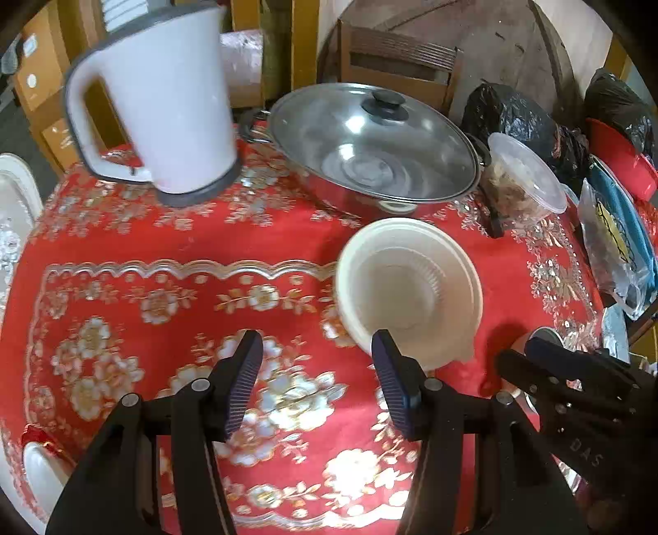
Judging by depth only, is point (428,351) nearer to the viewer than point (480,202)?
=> yes
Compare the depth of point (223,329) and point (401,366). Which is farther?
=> point (223,329)
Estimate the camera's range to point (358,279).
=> approx. 0.250 m
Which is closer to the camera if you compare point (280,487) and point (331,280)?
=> point (280,487)
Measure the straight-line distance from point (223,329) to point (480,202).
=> approx. 0.411 m
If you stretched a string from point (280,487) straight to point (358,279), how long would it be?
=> approx. 0.217 m
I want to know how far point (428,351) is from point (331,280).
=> approx. 0.121 m
